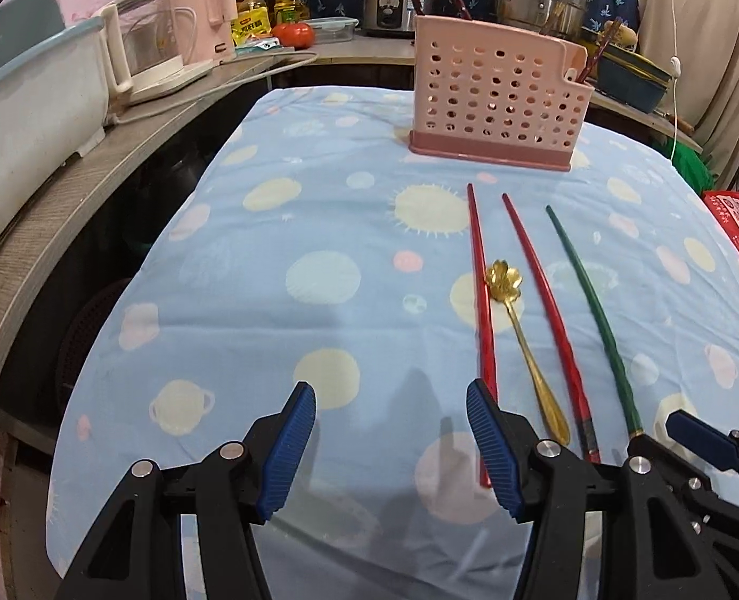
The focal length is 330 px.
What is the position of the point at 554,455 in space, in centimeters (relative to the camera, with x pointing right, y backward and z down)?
(4.7, -6.7, 4.0)

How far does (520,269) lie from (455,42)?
0.682 feet

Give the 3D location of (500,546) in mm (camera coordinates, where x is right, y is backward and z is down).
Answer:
(58, -110, 113)

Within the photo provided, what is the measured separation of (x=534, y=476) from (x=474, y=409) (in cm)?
4.5

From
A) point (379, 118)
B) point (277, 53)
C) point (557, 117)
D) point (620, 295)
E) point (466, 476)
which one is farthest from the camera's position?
point (277, 53)

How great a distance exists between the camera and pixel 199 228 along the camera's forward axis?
25.2 cm

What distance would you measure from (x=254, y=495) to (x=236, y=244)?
20.8 cm

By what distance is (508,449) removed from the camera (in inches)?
2.96

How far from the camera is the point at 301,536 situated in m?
0.118

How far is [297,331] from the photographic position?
0.187 m

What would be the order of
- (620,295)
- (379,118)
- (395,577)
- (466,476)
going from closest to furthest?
1. (395,577)
2. (466,476)
3. (620,295)
4. (379,118)

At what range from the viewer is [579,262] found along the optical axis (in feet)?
0.693

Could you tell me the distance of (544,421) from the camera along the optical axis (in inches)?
5.75

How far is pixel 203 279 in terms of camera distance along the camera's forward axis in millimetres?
215

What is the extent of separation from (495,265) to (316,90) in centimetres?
43.9

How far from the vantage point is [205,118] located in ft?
1.650

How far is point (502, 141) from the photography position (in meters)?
0.286

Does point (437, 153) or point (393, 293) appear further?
point (437, 153)

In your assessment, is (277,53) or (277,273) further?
(277,53)

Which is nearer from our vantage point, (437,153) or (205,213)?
(205,213)

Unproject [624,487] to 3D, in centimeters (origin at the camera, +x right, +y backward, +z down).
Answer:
(6.1, -5.2, 4.6)

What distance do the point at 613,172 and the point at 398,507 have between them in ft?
1.432

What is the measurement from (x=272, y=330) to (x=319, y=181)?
0.159m
